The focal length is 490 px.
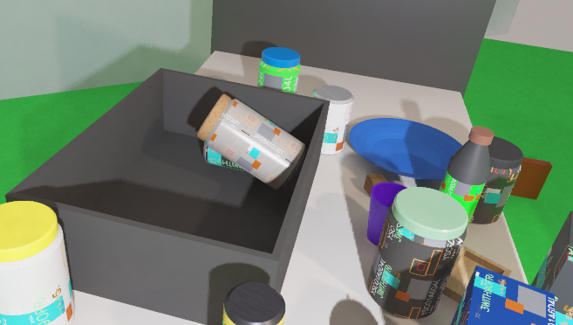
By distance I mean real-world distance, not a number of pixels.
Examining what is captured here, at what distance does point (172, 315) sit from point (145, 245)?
0.102 metres

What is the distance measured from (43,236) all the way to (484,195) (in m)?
0.602

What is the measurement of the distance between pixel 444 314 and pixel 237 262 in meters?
0.285

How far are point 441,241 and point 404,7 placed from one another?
2.571ft

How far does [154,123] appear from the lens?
0.860m

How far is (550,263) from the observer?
51.1 centimetres

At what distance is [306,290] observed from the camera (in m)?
0.620

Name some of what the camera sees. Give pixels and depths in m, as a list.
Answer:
- jar [22,275]: 0.440 m
- plate [404,147]: 0.962 m

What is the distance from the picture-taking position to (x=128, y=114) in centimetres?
75.1

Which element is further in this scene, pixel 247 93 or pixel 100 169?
pixel 247 93

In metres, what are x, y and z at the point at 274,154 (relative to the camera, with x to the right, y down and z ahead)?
(-0.017, -0.012, 0.694)

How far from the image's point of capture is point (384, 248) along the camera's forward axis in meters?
0.579

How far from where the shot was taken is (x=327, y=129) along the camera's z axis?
87.6cm

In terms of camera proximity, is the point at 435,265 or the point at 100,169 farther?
the point at 100,169

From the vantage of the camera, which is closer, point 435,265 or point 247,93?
point 435,265

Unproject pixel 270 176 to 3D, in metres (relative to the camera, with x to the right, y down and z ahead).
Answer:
(-0.023, 0.019, 0.705)

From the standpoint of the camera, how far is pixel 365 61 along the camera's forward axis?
125.0 cm

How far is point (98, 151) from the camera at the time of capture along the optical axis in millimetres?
683
